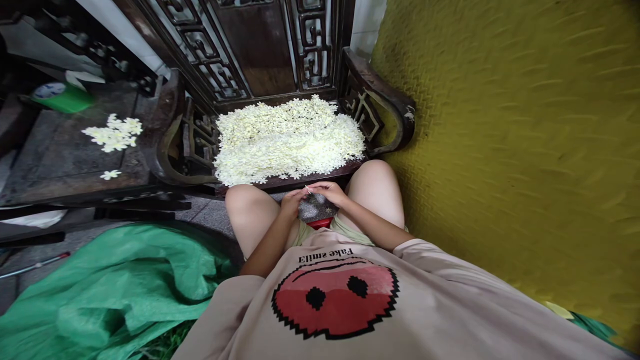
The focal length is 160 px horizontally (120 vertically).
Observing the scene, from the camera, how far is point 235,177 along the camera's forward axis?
1.761 ft

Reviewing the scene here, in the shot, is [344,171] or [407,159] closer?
[407,159]

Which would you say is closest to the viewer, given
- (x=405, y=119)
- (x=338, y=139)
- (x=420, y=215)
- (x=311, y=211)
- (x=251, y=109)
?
(x=405, y=119)

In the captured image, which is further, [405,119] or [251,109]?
[251,109]

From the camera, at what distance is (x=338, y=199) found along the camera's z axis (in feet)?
1.328

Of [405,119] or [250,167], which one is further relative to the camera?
[250,167]

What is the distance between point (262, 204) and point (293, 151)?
9.84 inches

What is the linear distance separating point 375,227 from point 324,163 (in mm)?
326

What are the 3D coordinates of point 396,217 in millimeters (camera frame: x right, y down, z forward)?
(210, 128, 408)

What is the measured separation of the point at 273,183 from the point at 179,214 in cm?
73.9

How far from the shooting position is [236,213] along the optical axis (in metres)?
0.401

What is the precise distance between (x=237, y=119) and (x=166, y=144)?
356mm

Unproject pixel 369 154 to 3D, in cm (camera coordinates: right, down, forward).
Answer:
(20.5, -13.4, 60.4)

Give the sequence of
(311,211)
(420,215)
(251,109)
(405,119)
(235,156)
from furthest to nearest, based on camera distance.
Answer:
(311,211) → (251,109) → (235,156) → (420,215) → (405,119)

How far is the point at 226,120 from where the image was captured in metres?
0.642

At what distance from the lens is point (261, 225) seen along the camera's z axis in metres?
0.393

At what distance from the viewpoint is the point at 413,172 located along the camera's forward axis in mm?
439

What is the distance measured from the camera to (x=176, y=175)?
391 millimetres

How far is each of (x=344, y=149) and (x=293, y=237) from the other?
429 millimetres

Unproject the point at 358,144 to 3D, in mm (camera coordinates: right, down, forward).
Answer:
(165, -185, 606)

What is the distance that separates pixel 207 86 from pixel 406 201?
2.858ft

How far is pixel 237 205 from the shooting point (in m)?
0.403

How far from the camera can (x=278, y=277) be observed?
0.847 feet
